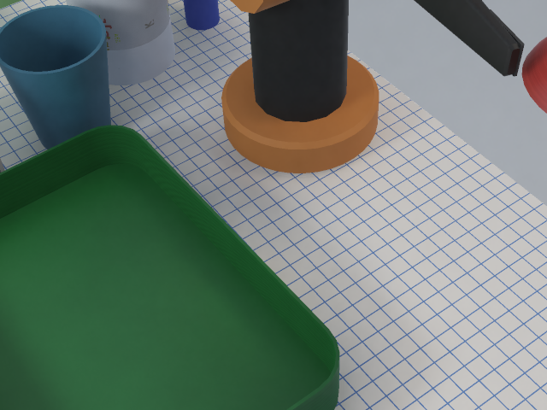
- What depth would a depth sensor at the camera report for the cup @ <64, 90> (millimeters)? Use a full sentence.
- As far as I can tell, the cup @ <64, 90> is 693 millimeters from the camera.
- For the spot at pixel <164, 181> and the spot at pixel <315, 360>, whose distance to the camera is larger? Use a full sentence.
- Between the spot at pixel <315, 360> and the spot at pixel <164, 181>, the one that lies farther from the camera is the spot at pixel <164, 181>.
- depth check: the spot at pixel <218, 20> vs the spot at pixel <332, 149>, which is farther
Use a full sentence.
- Of the spot at pixel <218, 20> and the spot at pixel <332, 149>, the one farther from the camera is the spot at pixel <218, 20>.
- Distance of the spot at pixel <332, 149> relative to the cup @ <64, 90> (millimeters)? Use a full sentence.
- Between the cup @ <64, 90> and the spot at pixel <332, 149>, the distance is 214 millimeters.
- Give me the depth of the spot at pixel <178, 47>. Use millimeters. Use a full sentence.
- From the viewpoint of this photo, the spot at pixel <178, 47> is 850 millimeters away.
